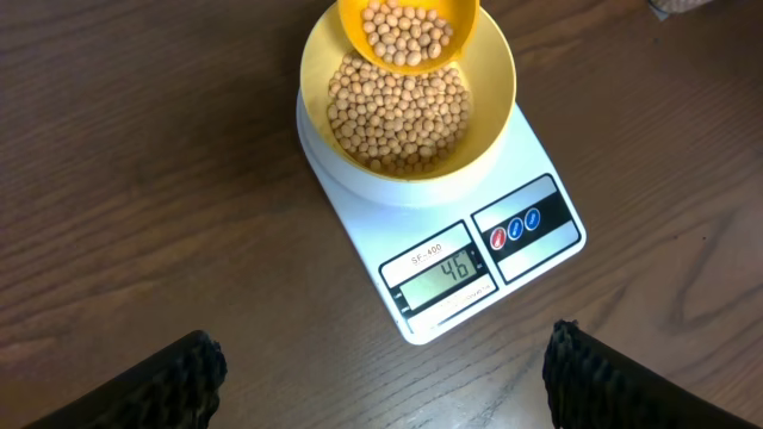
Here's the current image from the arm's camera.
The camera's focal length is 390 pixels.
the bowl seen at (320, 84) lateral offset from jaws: left 3.8 centimetres
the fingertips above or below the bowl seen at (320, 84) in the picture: below
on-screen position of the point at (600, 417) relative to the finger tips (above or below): below
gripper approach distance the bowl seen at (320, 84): 16.9 centimetres
